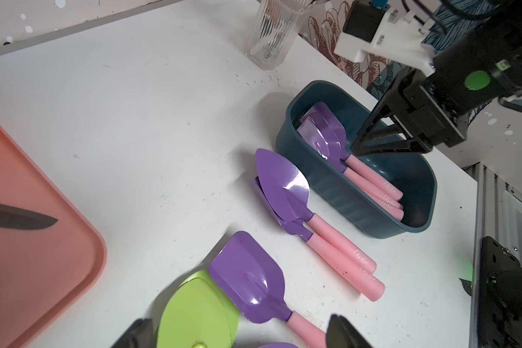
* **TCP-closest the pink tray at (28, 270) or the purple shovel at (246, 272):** purple shovel
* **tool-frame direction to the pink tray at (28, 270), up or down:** down
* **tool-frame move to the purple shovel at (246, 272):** right by 0.6 cm, then down by 11.4 cm, then forward by 14.0 cm
